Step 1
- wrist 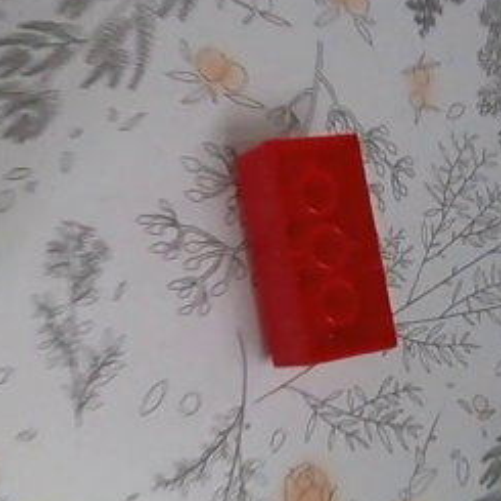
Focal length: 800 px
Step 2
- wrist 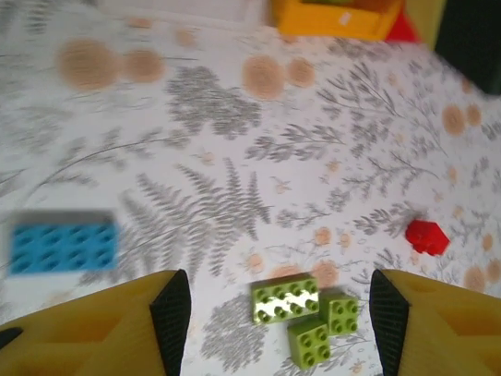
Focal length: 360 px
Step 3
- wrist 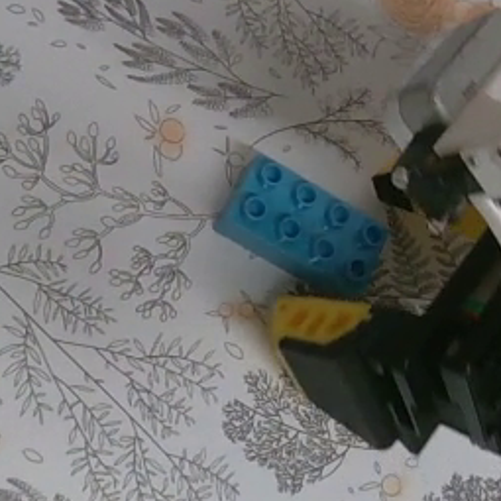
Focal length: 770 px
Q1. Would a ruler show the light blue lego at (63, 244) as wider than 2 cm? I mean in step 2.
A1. yes

